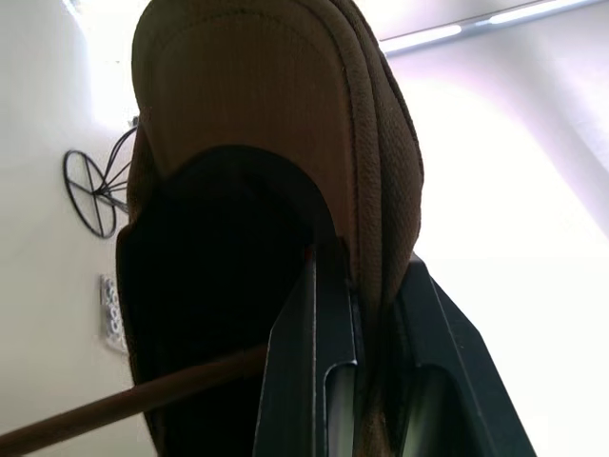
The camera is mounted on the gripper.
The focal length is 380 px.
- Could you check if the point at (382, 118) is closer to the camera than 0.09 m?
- Yep.
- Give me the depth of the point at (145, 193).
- About 0.158 m.
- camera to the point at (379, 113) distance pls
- About 0.071 m.
